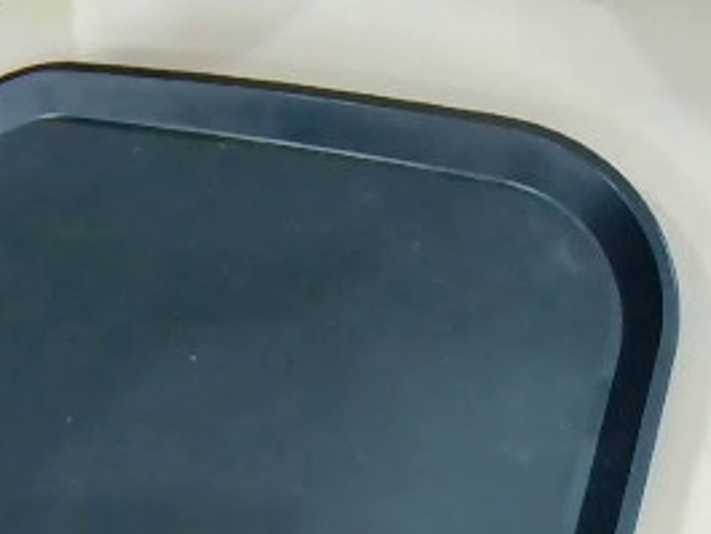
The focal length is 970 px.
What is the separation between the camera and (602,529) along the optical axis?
0.220 m

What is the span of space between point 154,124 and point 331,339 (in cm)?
10.0

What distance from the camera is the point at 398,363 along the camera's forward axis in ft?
0.846

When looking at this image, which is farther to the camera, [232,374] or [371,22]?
[371,22]

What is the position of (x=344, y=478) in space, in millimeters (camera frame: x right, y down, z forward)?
(-3, 54, 247)

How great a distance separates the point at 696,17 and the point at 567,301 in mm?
110

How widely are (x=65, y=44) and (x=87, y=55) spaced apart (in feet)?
0.041

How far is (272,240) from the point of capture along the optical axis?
283mm

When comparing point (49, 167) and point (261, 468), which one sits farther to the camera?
point (49, 167)

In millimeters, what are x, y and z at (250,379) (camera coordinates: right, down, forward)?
(-29, 30, 265)

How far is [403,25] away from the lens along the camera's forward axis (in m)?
0.312

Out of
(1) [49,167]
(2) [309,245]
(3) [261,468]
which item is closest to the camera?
(3) [261,468]

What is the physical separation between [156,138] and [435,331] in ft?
0.379

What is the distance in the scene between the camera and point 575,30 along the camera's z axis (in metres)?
0.298

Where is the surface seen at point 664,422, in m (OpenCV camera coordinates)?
(0.079, 0.039, 0.239)

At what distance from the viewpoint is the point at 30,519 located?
26.3cm

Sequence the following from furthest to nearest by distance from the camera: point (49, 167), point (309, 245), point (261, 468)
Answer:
point (49, 167)
point (309, 245)
point (261, 468)

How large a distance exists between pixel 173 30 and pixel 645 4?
159mm

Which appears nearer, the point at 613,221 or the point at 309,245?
the point at 613,221

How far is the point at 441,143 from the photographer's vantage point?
0.278m

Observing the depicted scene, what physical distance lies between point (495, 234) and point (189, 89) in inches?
4.29

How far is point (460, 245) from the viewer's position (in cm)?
26.9

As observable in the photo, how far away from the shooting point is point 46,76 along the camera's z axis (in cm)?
31.8
